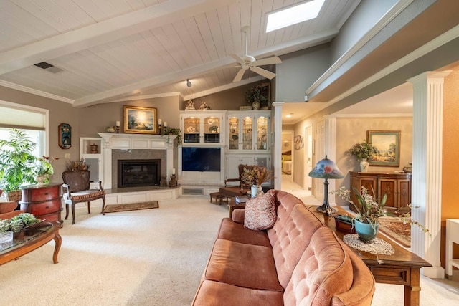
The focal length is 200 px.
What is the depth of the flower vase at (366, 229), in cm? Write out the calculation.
Edges: (355, 228), (378, 228)
True size: about 17.7 cm
Size in pixels = 378 - 355 = 23 px
Distance = focal length * true size / size in pixels = 200 * 17.7 / 23 = 153.9 cm
